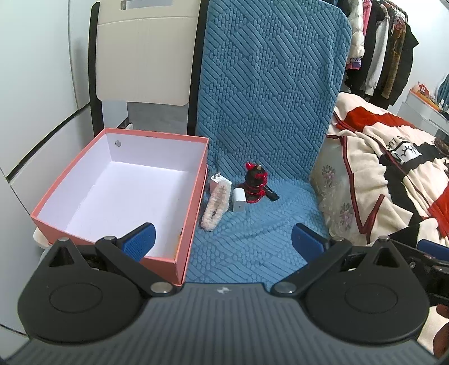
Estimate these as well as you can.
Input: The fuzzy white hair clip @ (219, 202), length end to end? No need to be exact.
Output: 12 cm
